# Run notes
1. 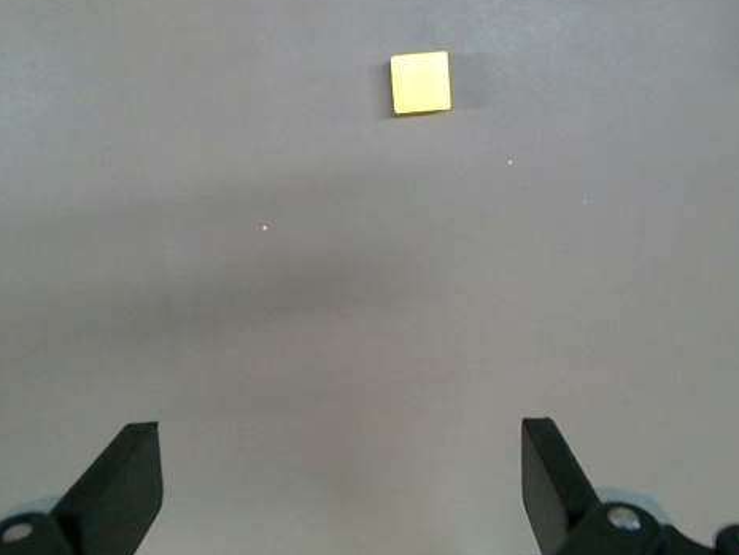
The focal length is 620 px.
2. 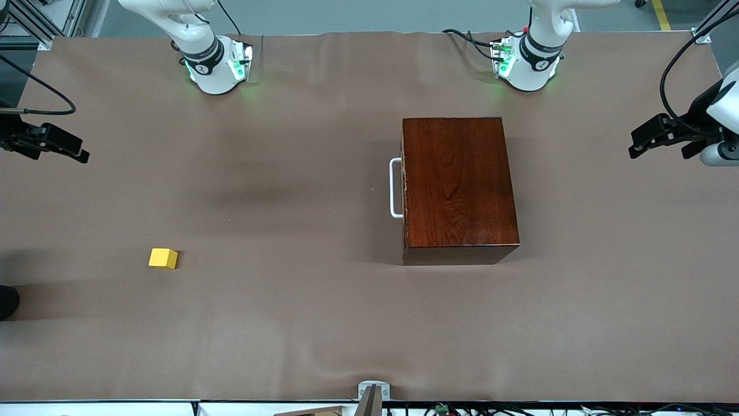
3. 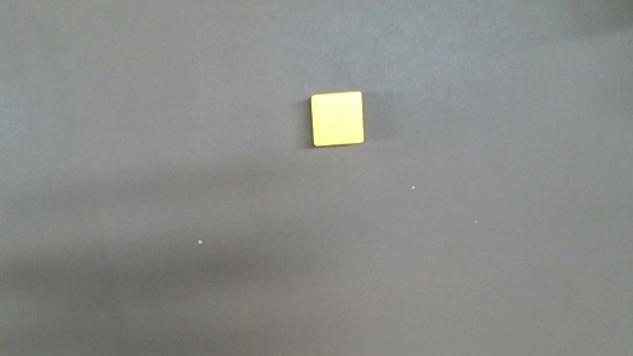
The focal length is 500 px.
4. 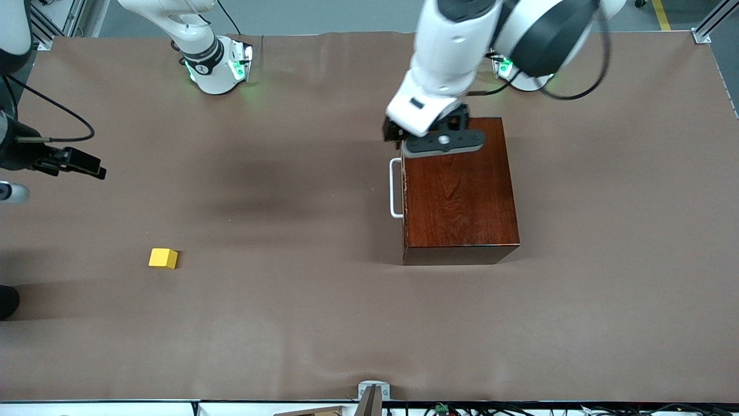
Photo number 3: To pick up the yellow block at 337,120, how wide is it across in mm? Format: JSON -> {"estimate_mm": 50}
